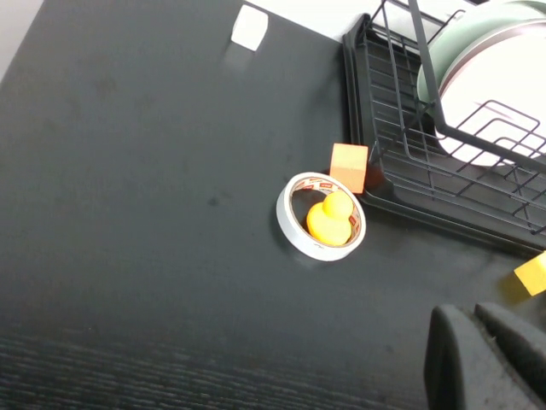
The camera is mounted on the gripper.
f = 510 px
Q1. Work out how far the pink plate at pixel (503, 102) is from the camera's viewpoint. Round it.
A1. around 0.67 metres

Q2. What is the depth separation between the spot at (287, 393) and the spot at (146, 20), the farther of the two? Round it.
A2. around 0.18 metres

Q3. How far is the spot at (353, 301) from me, looking through this camera? Round it.
A3. around 0.50 metres

Q4. What distance separates the spot at (76, 86) from the camera? Round it.
A4. around 0.50 metres

Q5. Would the spot at (150, 306) be more than 0.9 metres from the camera in this shot? Answer yes or no.
A5. no

Q6. Could you estimate how far the spot at (342, 254) is from the camera? Round it.
A6. around 0.51 metres

